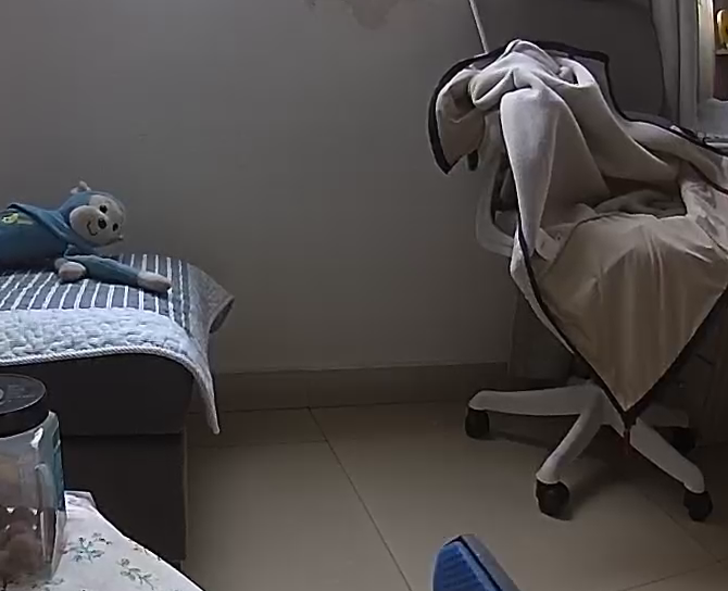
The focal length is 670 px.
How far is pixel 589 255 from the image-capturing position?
39.60 inches

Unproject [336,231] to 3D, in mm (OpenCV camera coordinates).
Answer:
(-58, -137, 1457)

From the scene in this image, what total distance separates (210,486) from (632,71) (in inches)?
50.45

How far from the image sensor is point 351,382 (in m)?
1.542

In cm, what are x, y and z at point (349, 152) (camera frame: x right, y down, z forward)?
(-2.3, -30.5, 142.5)

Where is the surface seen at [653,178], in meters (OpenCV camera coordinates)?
(0.553, -0.220, 1.162)

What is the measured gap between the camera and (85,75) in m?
1.208

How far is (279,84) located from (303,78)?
53 millimetres

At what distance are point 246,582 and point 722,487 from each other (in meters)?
1.043

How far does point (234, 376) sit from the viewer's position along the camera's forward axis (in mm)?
1455

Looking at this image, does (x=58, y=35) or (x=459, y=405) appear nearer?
(x=58, y=35)

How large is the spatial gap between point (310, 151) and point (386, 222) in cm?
23.0

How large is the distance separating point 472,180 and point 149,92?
0.739m

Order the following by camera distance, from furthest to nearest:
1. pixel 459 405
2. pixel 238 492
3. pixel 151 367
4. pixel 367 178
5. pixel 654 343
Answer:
pixel 459 405, pixel 367 178, pixel 238 492, pixel 654 343, pixel 151 367

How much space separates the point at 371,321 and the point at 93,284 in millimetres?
732

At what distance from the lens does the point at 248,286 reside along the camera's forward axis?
1.419 m

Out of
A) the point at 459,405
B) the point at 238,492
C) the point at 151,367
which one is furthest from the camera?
the point at 459,405

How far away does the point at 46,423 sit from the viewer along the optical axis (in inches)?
19.15

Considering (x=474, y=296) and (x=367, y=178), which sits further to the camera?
(x=474, y=296)

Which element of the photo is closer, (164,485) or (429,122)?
(164,485)

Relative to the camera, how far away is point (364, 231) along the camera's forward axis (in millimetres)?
1477

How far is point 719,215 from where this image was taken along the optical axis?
43.02 inches

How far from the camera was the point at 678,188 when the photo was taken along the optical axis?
1.170 metres
